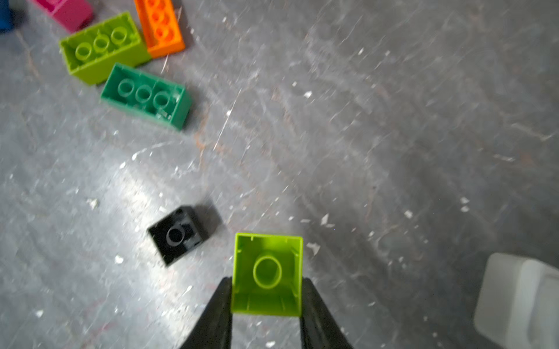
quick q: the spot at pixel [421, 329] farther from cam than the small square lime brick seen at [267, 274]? Yes
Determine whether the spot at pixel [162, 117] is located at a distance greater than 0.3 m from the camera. No
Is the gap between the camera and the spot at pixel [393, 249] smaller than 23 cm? Yes
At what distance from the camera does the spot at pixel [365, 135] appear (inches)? 7.2 in
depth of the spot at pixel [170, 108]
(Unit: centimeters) 16.6 cm
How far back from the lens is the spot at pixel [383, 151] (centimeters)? 18.2 cm
